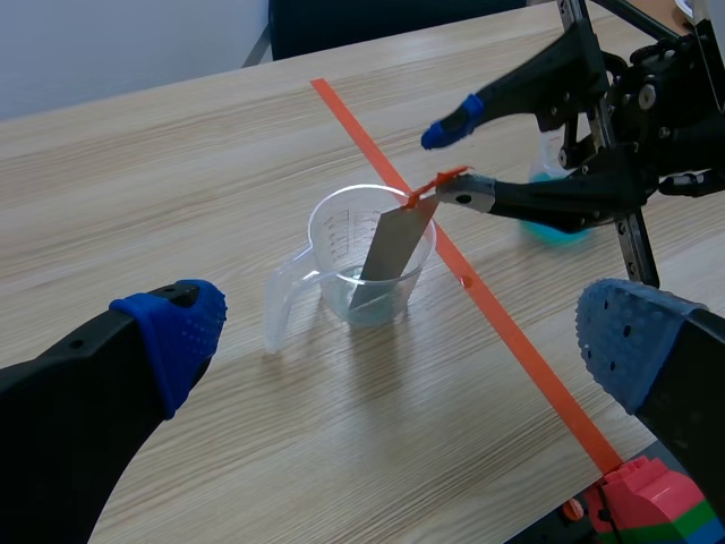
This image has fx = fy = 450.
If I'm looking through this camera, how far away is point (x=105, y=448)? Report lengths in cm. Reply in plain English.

The camera sees point (x=105, y=448) at a depth of 7.9 cm.

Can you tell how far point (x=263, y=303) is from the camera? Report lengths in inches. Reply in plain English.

Measured from the camera, point (x=263, y=303) is 15.3 in away.

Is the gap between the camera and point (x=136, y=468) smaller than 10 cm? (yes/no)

no

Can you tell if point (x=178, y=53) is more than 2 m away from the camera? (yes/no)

no

